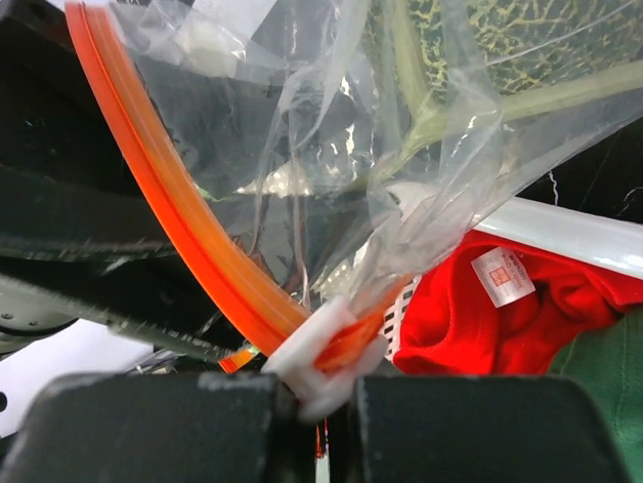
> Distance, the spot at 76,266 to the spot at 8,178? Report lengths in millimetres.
Somewhere around 26 mm.
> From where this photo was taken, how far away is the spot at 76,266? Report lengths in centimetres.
Somewhere near 10.2 cm.
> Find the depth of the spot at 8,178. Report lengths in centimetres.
It's 8.6 cm away.
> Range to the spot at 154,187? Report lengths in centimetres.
Around 9.2 cm.
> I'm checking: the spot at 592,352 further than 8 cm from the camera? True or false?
True.
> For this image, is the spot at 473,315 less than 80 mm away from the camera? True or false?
False.
